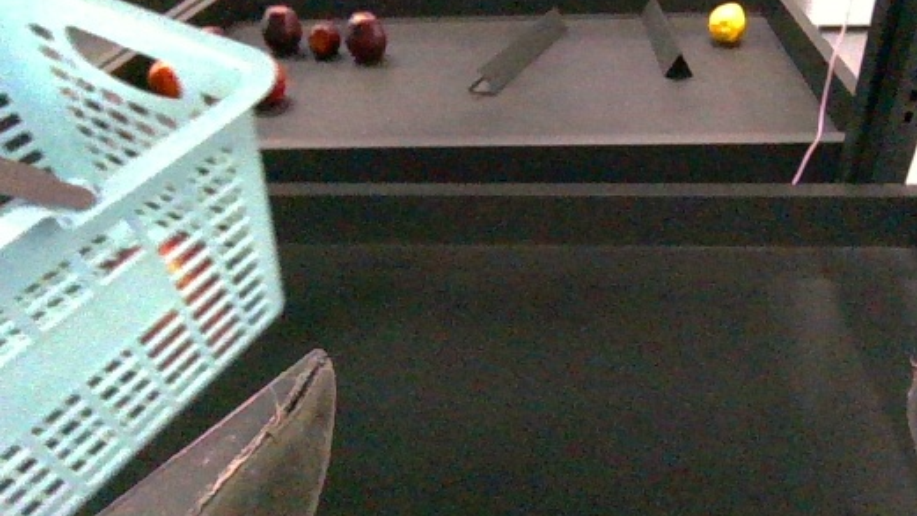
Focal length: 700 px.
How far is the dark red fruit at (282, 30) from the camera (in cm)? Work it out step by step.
Actual span ≈ 9.1 cm
Endpoints: (282, 6), (282, 55)
Apparent span = 55 − 6 = 49 px
Distance = focal length × actual span / apparent span = 700 × 9.1 / 49 = 130.0 cm
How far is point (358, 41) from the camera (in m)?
1.280
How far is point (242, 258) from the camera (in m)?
0.444
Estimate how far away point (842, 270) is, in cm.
76.7
